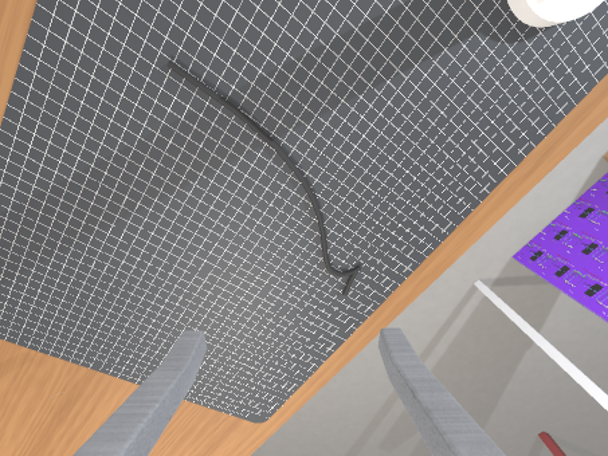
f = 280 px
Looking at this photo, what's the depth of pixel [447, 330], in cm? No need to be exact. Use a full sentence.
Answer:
Seen from the camera, pixel [447, 330] lies at a depth of 168 cm.
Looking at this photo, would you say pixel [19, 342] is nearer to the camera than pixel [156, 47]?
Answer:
No
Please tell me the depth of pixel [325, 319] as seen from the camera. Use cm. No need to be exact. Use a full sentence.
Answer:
Along the camera's viewing axis, pixel [325, 319] is 35 cm out.
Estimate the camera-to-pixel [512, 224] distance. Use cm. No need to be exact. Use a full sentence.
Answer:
The distance between the lens and pixel [512, 224] is 140 cm.
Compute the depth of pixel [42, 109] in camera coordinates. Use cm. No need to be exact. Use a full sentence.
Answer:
Looking through the camera, pixel [42, 109] is about 24 cm away.
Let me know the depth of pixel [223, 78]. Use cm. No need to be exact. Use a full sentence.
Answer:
In this image, the depth of pixel [223, 78] is roughly 24 cm.
